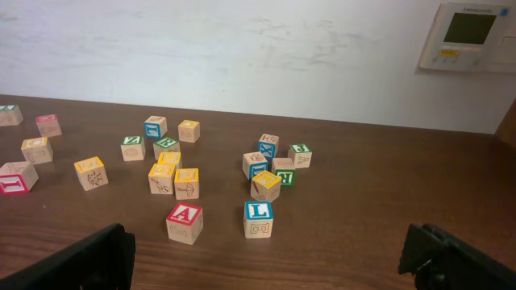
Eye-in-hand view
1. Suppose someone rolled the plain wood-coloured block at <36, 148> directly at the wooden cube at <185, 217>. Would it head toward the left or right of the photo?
right
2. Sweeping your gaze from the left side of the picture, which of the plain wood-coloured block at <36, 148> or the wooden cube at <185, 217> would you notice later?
the wooden cube
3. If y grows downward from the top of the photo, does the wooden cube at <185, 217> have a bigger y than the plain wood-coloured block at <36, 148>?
yes
